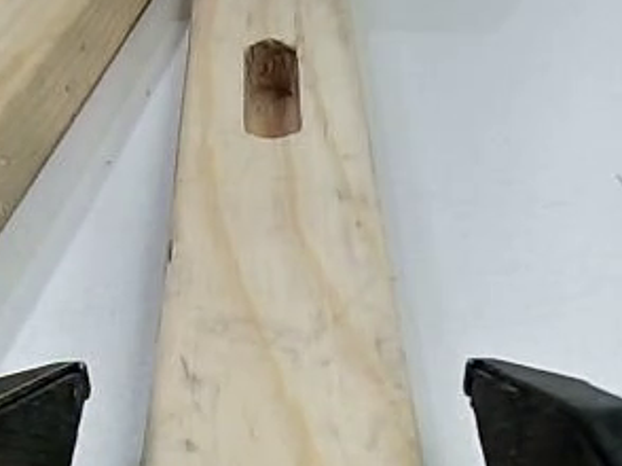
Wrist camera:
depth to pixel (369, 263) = 10.6 cm
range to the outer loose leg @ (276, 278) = 10.3 cm
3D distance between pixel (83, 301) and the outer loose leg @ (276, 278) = 4.2 cm
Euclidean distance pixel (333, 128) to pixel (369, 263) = 3.4 cm
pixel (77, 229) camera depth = 13.3 cm
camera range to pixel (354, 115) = 13.1 cm
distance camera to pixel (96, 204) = 13.9 cm
